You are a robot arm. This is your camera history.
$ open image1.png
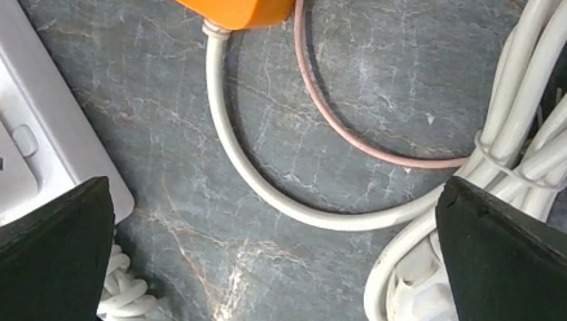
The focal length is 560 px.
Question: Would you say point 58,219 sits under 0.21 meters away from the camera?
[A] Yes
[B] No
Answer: A

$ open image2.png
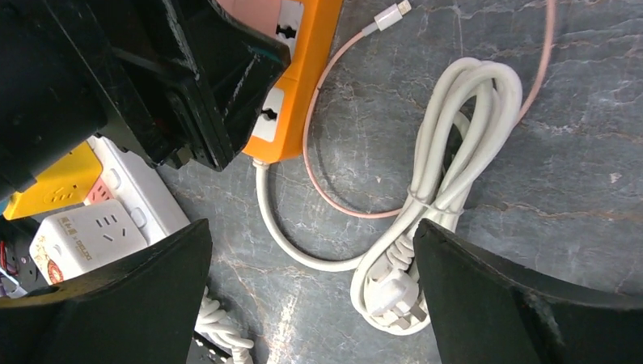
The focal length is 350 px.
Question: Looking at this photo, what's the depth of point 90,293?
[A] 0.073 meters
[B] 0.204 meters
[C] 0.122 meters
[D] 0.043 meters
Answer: A

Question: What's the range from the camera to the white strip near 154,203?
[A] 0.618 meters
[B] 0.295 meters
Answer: B

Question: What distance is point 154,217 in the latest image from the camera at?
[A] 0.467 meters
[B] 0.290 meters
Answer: B

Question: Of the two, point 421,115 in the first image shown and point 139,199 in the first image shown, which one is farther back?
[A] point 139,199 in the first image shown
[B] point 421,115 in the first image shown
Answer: A

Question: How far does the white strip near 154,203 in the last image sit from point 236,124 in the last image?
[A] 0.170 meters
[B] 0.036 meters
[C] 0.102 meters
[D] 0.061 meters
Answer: A

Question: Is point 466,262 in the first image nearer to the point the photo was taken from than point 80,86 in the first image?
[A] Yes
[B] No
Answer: A

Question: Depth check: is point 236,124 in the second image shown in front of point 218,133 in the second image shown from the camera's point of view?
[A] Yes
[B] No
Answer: B

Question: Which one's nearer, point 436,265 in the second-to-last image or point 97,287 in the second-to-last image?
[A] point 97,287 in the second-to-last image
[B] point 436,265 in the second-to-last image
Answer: A

